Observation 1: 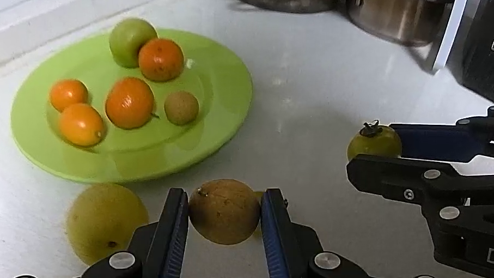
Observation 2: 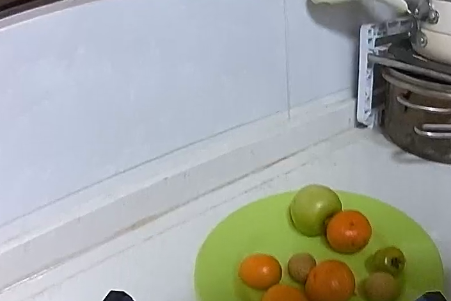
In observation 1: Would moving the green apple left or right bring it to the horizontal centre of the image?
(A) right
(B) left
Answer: (A) right
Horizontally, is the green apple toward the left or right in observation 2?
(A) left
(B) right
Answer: (B) right
